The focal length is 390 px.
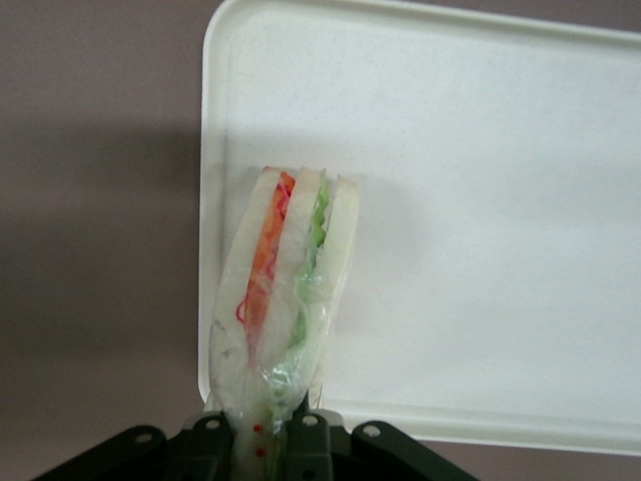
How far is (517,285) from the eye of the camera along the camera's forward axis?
10.19 inches

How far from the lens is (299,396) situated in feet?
0.42

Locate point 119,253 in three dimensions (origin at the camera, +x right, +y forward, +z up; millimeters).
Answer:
(-128, 244, -5)

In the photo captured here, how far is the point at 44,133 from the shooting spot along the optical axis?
0.22m

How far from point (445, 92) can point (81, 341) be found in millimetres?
282

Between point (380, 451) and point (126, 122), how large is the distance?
214 mm

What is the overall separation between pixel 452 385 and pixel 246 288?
201mm

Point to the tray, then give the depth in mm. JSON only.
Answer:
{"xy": [480, 200], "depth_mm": 241}

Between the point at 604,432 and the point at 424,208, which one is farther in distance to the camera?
the point at 604,432

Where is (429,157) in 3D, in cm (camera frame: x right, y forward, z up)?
(6.3, 23.2, 5.2)

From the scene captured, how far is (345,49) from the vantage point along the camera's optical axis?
8.35 inches

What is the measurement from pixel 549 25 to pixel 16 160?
0.31 meters

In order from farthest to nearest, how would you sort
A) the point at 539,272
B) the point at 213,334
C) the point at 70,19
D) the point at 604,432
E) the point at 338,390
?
1. the point at 604,432
2. the point at 338,390
3. the point at 539,272
4. the point at 70,19
5. the point at 213,334

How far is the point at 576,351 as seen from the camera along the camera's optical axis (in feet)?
0.91

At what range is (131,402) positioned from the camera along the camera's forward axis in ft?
0.91

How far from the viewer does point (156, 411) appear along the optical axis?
0.922ft

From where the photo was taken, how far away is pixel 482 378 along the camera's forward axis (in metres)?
0.28

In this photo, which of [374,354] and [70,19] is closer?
[70,19]
